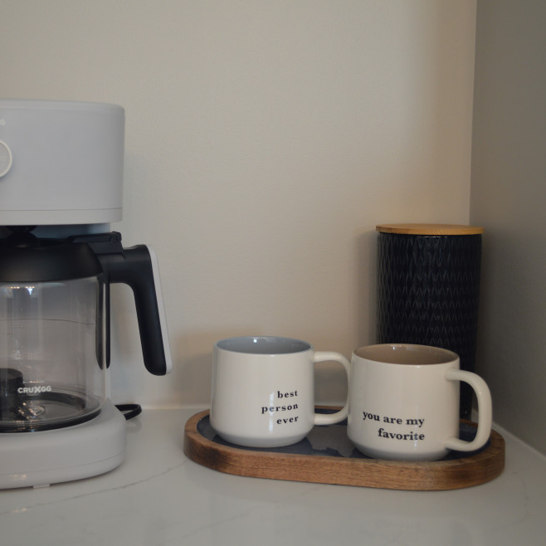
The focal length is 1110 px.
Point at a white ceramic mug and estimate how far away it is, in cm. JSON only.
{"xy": [411, 403], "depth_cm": 95.3}
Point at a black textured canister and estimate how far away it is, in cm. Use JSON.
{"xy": [431, 289], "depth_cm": 108.7}
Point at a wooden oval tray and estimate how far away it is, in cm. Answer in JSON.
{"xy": [343, 460], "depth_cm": 96.6}
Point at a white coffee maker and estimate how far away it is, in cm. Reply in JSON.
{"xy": [21, 288], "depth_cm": 103.6}
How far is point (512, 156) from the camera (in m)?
1.083
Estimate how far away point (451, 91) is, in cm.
117.2
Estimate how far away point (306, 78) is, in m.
1.157
